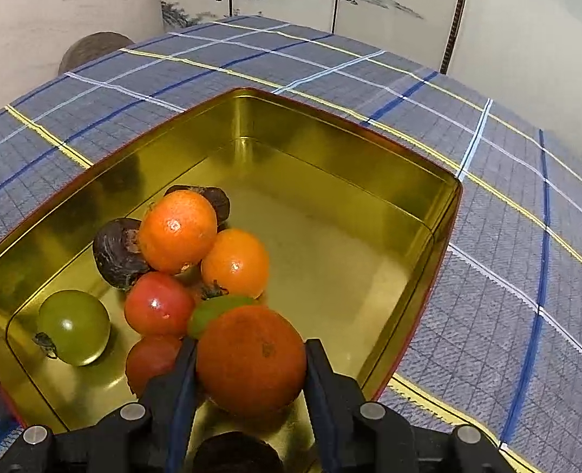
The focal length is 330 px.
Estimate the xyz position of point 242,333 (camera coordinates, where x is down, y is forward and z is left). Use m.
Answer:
(0.030, 0.098, 0.015)

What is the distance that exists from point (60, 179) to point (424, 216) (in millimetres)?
282

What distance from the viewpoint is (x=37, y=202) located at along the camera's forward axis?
0.672ft

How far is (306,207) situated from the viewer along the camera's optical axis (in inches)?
8.73

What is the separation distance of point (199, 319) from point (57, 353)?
69 mm

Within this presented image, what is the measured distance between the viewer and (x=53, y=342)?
112 mm

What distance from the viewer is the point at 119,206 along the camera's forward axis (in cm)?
19.1

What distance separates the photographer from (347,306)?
176mm

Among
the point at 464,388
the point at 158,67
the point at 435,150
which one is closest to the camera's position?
the point at 464,388

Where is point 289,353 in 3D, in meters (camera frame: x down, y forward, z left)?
(0.036, 0.099, 0.000)

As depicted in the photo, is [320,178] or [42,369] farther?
[320,178]

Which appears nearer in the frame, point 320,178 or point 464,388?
point 464,388

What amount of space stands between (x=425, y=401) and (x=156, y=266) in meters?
0.146

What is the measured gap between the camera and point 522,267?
21.4 cm

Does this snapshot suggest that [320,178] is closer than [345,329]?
No

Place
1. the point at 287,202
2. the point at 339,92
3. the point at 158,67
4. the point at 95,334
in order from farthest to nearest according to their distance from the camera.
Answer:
the point at 158,67
the point at 339,92
the point at 287,202
the point at 95,334

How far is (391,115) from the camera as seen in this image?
0.336 metres

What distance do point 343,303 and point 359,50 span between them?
0.498 m

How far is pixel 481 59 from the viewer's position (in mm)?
665

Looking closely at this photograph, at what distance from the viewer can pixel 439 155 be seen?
0.294m

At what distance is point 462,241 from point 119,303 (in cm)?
22.9

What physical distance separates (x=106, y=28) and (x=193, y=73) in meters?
1.444

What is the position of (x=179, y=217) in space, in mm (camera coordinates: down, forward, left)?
(-8, 137, 48)
